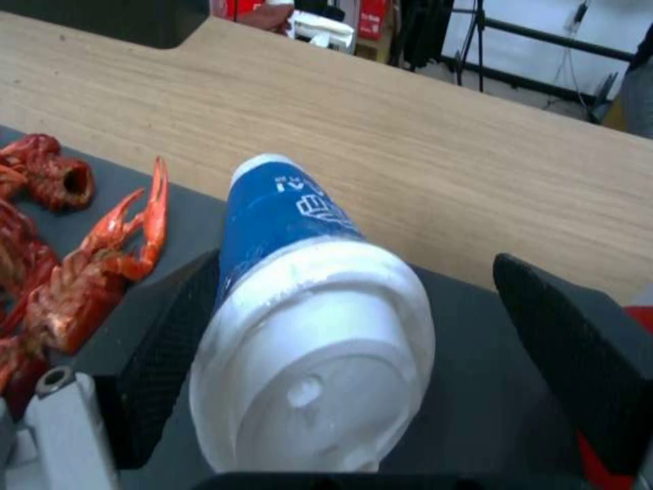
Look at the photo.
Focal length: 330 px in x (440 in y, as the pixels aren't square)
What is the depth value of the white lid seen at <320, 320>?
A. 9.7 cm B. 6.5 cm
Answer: A. 9.7 cm
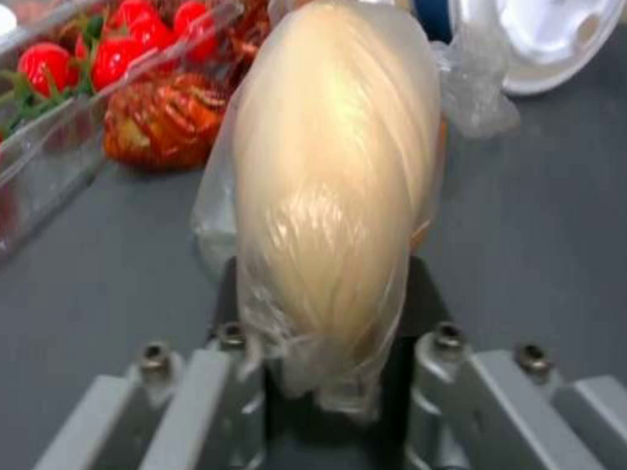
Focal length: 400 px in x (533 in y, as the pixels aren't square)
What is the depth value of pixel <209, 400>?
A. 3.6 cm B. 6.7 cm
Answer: B. 6.7 cm
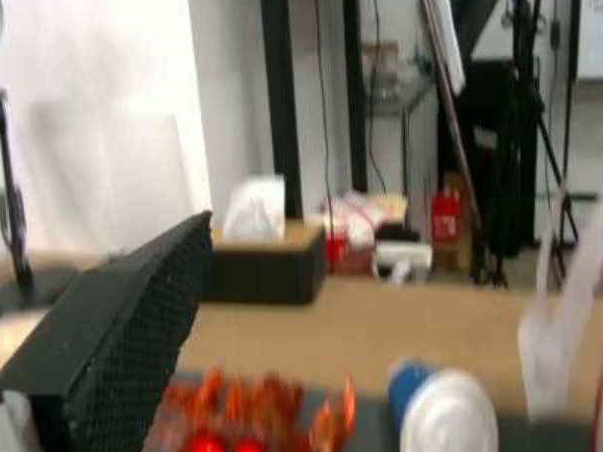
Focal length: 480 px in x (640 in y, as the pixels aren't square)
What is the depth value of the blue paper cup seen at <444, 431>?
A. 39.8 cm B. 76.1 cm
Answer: A. 39.8 cm
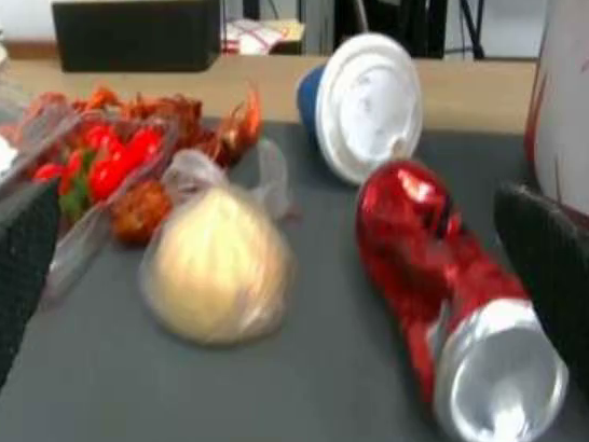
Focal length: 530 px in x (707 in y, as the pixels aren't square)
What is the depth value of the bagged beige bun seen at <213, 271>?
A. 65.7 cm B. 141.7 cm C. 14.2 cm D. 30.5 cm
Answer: D. 30.5 cm
